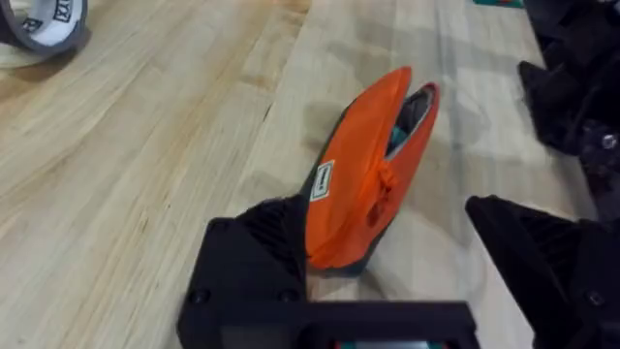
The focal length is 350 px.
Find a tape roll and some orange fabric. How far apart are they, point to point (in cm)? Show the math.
Tape roll: at (44, 32), depth ≈ 32.8 cm
Orange fabric: at (350, 216), depth ≈ 25.9 cm
Difference in the image plane ≈ 32.1 cm
Depth difference = 32.8 - 25.9 = 6.9 cm
Straight-line distance = √(difference in the image plane² + depth difference²) = √(32.1² + 6.9²) = 32.8 cm
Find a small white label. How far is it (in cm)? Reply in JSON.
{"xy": [320, 193], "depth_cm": 29.5}
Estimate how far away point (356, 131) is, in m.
0.30
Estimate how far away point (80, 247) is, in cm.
26.0
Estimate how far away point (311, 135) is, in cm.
39.0
